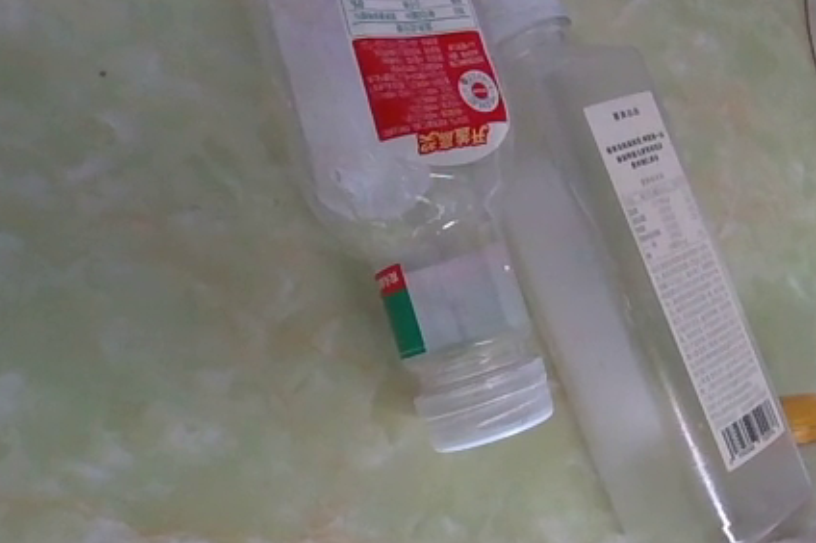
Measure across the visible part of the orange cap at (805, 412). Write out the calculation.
True size ≈ 1.8 cm
Endpoints: (803, 395), (810, 442)
Size in pixels = √((810 - 803)² + (442 - 395)²) = 48 px
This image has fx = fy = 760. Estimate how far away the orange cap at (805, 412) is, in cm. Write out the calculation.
Depth = focal length × true size / size in pixels = 760 × 1.8 / 48 = 28.5 cm
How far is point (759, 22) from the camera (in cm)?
38.9
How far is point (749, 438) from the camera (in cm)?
24.8
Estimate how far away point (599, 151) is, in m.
0.238
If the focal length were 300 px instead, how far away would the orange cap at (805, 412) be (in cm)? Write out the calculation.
Depth = focal length × true size / size in pixels = 300 × 1.8 / 48 = 11.2 cm
